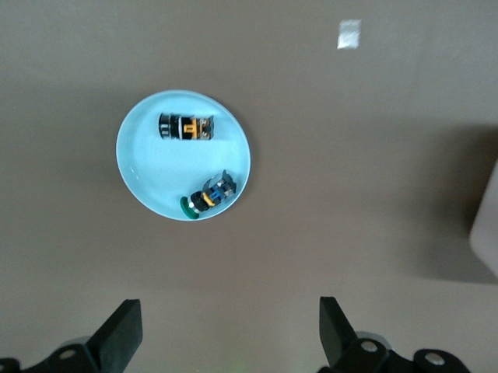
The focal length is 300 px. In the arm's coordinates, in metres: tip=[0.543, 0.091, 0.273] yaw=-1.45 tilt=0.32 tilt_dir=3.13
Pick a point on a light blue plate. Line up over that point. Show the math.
Light blue plate: at (152, 166)
Spot straight below the gripper: (251, 158)
Offset right in the image ≈ -0.145 m
Offset up in the image ≈ -0.015 m
Image right, in the arm's axes = (cos(yaw), sin(yaw)) = (cos(-1.45), sin(-1.45)) = (0.121, -0.993)
Image up, in the arm's axes = (-sin(yaw), cos(yaw)) = (0.993, 0.121)
Move = offset right × image right + offset up × image up = -0.145 × (0.121, -0.993) + (-0.015) × (0.993, 0.121) = (-0.032, 0.142) m
Goal = tip + move = (0.543, 0.091) + (-0.032, 0.142) = (0.511, 0.233) m
Distance to move = √((-0.032)² + 0.142²) = 0.146 m
Lined up to begin with (within 0.02 m)? 0.146 ≥ 0.02, so no
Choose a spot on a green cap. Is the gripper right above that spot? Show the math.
Green cap: at (188, 208)
Spot straight below the gripper: (251, 158)
Offset right in the image ≈ -0.091 m
Offset up in the image ≈ -0.069 m
Image right, in the arm's axes = (cos(yaw), sin(yaw)) = (cos(-1.45), sin(-1.45)) = (0.121, -0.993)
Image up, in the arm's axes = (-sin(yaw), cos(yaw)) = (0.993, 0.121)
Move = offset right × image right + offset up × image up = -0.091 × (0.121, -0.993) + (-0.069) × (0.993, 0.121) = (-0.080, 0.082) m
Goal = tip + move = (0.543, 0.091) + (-0.080, 0.082) = (0.463, 0.173) m
Distance to move = √((-0.080)² + 0.082²) = 0.115 m
Lined up (within 0.02 m)? 0.115 ≥ 0.02, so no
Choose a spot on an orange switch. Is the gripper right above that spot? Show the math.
Orange switch: at (186, 127)
Spot straight below the gripper: (251, 158)
Offset right in the image ≈ -0.081 m
Offset up in the image ≈ 0.048 m
Image right, in the arm's axes = (cos(yaw), sin(yaw)) = (cos(-1.45), sin(-1.45)) = (0.121, -0.993)
Image up, in the arm's axes = (-sin(yaw), cos(yaw)) = (0.993, 0.121)
Move = offset right × image right + offset up × image up = -0.081 × (0.121, -0.993) + 0.048 × (0.993, 0.121) = (0.038, 0.086) m
Goal = tip + move = (0.543, 0.091) + (0.038, 0.086) = (0.581, 0.177) m
Distance to move = √(0.038² + 0.086²) = 0.094 m
Lined up (within 0.02 m)? 0.094 ≥ 0.02, so no
